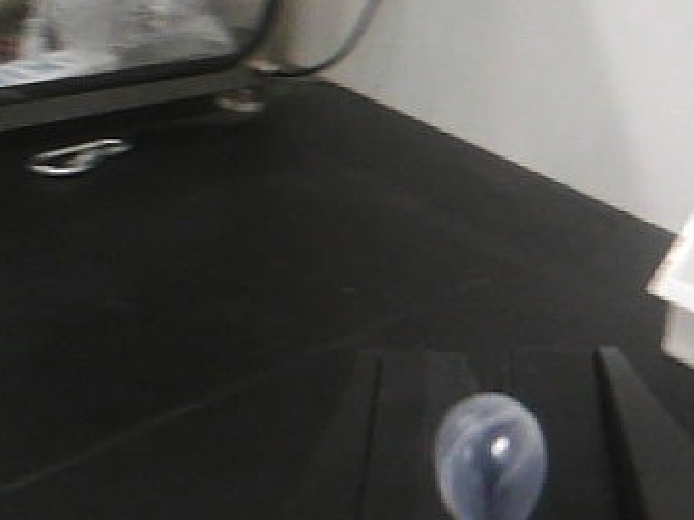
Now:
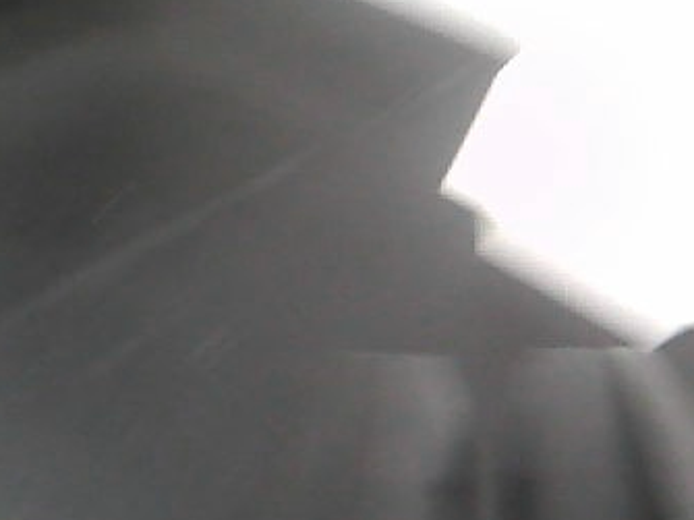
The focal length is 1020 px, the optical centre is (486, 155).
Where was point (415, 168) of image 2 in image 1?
[584, 280]
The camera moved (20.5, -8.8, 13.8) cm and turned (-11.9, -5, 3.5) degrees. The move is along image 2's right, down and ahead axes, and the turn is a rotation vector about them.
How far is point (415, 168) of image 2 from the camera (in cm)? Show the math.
In image 1: (584, 280)
Lens distortion: small
Without the rotation = (584, 280) rotated by (11.9, 5, -3.5) degrees = (676, 59)
Disparity in x = 676 − 415 = 261 px
Pixels from centre = 676 − 486 = 190 px
Depth = (focal length × move right − pixels from centre × move ahead) / disparity = (1020 × 20.5 − 190 × 13.8) / 261 = (20910 − 2622) / 261 = 18288 / 261 = 70.1 cm
